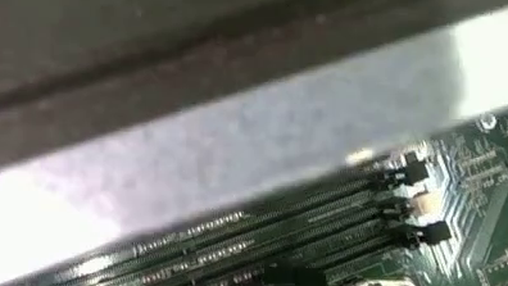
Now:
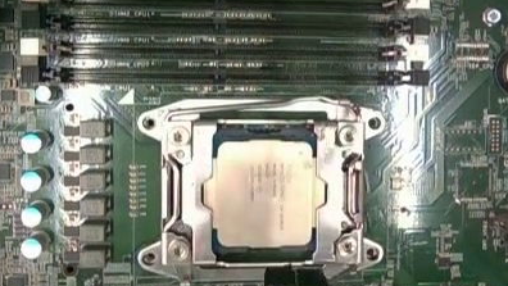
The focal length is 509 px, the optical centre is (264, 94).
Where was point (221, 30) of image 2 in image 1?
[191, 253]
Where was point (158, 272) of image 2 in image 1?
out of view
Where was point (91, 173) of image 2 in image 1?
out of view
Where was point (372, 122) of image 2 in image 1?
out of view
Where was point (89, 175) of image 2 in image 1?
out of view
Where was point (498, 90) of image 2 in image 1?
out of view
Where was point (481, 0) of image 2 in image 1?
hidden
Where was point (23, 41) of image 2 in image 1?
out of view
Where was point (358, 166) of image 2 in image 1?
out of view
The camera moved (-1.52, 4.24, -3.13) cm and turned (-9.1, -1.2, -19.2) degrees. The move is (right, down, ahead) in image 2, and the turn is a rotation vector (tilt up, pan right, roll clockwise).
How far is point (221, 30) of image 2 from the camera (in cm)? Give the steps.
In image 1: (191, 253)
Lens distortion: small
With the camera's turn undone = (191, 253) rotated by (9.1, 1.2, 19.2) degrees = (170, 139)
Shift in y = 139 - 30 = 109 px
Pixels from centre = 139 - 94 = 45 px
Depth = (focal length × move down - pixels from centre × move ahead) / shift = (509 × 4.24 - 45 × (-3.13)) / 109 = (2158.16 - (-140.85)) / 109 = 2299.01 / 109 = 21.1 cm
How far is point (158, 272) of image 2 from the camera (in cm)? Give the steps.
In image 1: out of view, so can't triangulate
Depth ≈ 21.1 cm
